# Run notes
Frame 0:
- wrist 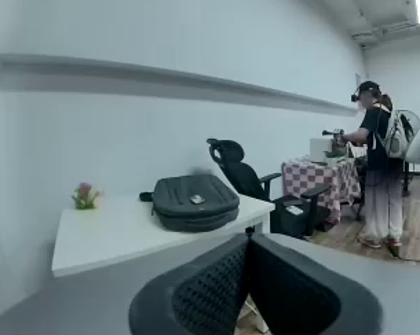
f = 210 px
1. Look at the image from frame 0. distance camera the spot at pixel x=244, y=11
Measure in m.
1.51
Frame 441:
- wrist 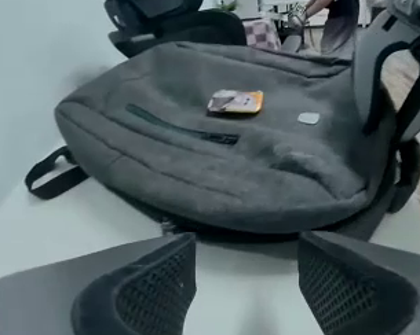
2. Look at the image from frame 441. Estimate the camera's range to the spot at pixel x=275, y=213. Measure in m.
0.13
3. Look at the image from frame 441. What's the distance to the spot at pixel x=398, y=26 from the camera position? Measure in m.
0.10
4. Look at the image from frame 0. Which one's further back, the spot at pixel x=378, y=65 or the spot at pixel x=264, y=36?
spot at pixel x=378, y=65
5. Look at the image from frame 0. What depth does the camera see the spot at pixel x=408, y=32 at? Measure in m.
2.62
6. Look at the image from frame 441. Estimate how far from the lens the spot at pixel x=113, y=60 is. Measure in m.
0.78
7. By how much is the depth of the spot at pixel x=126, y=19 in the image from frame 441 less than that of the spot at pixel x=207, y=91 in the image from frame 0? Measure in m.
1.14
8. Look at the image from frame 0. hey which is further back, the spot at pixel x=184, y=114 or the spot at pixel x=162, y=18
spot at pixel x=184, y=114
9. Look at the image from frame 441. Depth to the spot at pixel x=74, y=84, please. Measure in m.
0.63
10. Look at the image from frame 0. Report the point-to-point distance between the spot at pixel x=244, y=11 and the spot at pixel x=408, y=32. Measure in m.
4.35
